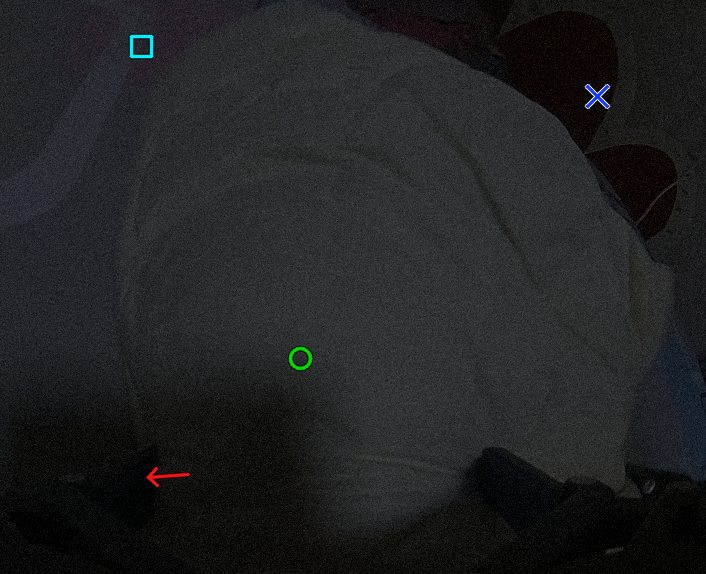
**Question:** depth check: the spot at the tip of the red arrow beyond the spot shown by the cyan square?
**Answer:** no

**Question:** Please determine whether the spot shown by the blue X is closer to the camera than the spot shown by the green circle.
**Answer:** no

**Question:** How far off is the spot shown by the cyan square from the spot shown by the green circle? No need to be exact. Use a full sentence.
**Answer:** The straight-line distance between the spot shown by the green circle and the spot shown by the cyan square is 238mm.

